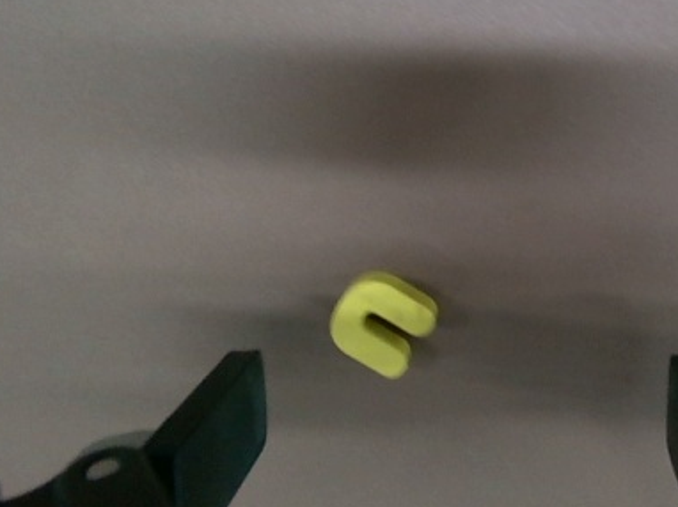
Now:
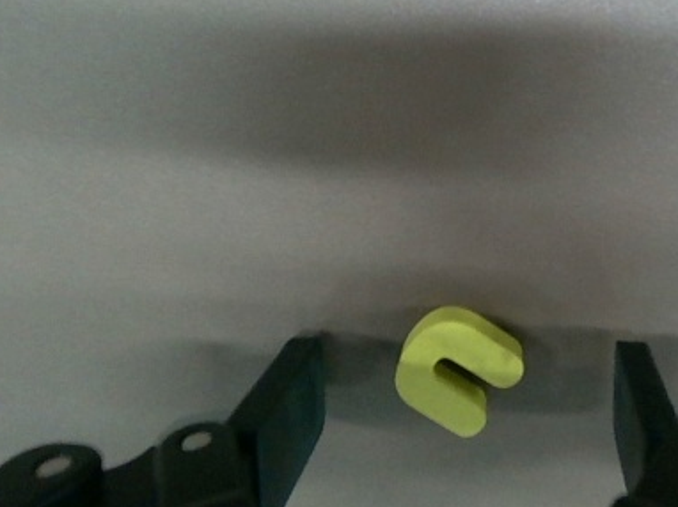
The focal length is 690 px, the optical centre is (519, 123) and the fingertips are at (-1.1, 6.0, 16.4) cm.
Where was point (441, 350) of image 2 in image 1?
[367, 305]
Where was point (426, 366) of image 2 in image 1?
[356, 319]
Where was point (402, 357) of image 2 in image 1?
[335, 311]
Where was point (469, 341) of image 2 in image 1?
[390, 298]
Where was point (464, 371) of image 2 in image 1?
[388, 323]
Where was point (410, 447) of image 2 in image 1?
[348, 388]
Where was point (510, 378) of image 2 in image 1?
[424, 329]
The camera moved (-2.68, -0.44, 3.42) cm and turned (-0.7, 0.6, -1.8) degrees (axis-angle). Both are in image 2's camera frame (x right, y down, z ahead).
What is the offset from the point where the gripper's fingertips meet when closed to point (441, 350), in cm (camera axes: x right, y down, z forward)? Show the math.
In image 1: (367, 305)
Lens distortion: small
Without the rotation = (367, 305) rotated by (0.7, -0.6, 1.8) degrees = (354, 291)
Disparity in x = 354 − 441 = -87 px
Pixels from centre = 354 − 519 = -165 px
Depth = (focal length × move right − pixels from centre × move ahead) ÷ disparity = (690 × (-2.68) − (-165) × 3.42) ÷ (-87) = (-1849.2 − (-564.3)) ÷ (-87) = -1284.9 ÷ (-87) = 14.8 cm
Right of the camera = (x − centre x) × depth ÷ focal length = (441 − 519) × 14.8 ÷ 690 = -1.7 cm
Down from the camera = (y − centre y) × depth ÷ focal length = (350 − 123) × 14.8 ÷ 690 = 4.9 cm
Offset = (right, down, depth) − fingertips = (-1.7, 4.9, 14.8) − (-1.1, 6.0, 16.4) = (-0.6, -1.1, -1.6) cm
Between the fingers? maybe
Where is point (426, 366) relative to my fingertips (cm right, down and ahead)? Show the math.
In image 1: (356, 319)
Lens distortion: small
Without the rotation = (356, 319) rotated by (0.7, -0.6, 1.8) degrees = (343, 305)
Disparity in x = 343 − 426 = -83 px
Pixels from centre = 343 − 519 = -176 px
Depth = (focal length × move right − pixels from centre × move ahead) ÷ disparity = (690 × (-2.68) − (-176) × 3.42) ÷ (-83) = (-1849.2 − (-601.92)) ÷ (-83) = -1247.28 ÷ (-83) = 15.0 cm
Right of the camera = (x − centre x) × depth ÷ focal length = (426 − 519) × 15.0 ÷ 690 = -2.0 cm
Down from the camera = (y − centre y) × depth ÷ focal length = (366 − 123) × 15.0 ÷ 690 = 5.3 cm
Offset = (right, down, depth) − fingertips = (-2.0, 5.3, 15.0) − (-1.1, 6.0, 16.4) = (-0.9, -0.7, -1.4) cm
Between the fingers? yes
